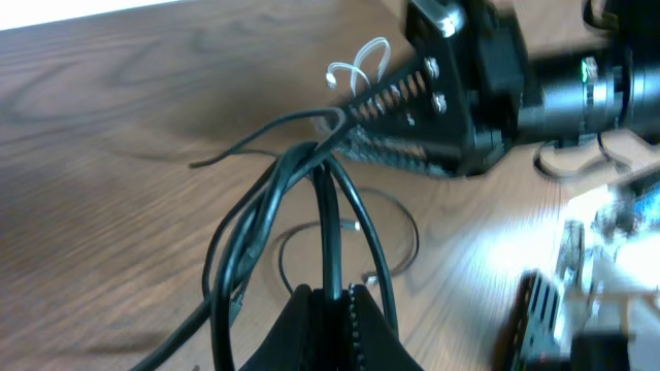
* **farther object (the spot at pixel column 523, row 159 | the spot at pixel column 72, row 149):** spot at pixel column 523, row 159
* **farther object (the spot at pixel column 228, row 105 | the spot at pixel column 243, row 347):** spot at pixel column 228, row 105
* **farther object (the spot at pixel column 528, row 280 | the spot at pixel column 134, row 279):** spot at pixel column 528, row 280
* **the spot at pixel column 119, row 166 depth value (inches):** 14.3
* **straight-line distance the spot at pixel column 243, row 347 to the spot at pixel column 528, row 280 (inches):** 20.1
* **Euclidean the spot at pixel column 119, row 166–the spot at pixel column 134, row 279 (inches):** 5.0
